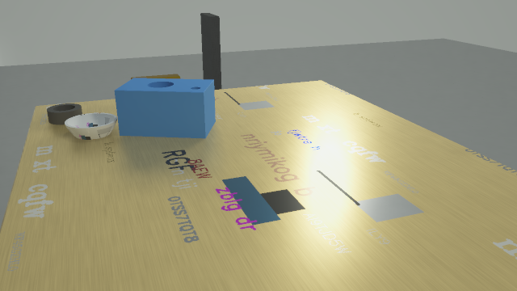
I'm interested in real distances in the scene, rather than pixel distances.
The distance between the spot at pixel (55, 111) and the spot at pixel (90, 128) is 111mm.
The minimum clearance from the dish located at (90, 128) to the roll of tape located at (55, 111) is 31mm.
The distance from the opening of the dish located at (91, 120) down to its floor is 18mm.
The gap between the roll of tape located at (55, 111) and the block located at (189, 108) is 85mm.
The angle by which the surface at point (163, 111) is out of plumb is 0°.
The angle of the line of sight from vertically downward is 69°.
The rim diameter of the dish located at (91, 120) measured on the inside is 63mm.
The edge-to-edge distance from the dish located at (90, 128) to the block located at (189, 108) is 5mm.
